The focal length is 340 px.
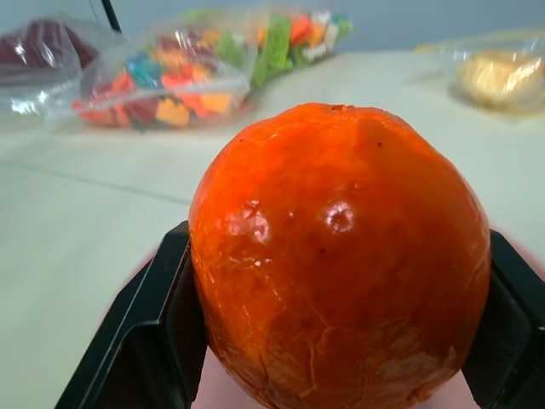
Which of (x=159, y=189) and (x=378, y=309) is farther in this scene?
(x=159, y=189)

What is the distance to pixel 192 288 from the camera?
2.63 inches

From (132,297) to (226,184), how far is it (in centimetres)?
2.7

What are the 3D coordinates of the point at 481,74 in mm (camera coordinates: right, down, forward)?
(201, -122, 313)

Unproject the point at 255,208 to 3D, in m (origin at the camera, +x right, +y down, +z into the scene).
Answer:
(-0.002, 0.001, 0.058)

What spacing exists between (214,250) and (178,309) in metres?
0.012

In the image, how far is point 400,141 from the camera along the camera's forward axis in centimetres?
6.2

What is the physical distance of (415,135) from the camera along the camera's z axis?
0.066 m

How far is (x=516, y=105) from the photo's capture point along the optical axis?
1.033ft

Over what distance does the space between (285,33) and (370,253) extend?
44.3 centimetres

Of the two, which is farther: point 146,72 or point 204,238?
point 146,72

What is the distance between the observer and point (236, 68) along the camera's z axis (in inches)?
15.35

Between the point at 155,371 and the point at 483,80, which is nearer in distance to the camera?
the point at 155,371

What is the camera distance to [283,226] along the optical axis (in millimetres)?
56

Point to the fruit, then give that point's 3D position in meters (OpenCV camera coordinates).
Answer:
[341, 256], at (0.012, 0.008, 0.054)

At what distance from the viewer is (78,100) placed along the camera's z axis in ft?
1.310

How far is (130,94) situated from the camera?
0.357 m

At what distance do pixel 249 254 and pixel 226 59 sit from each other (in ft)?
1.265
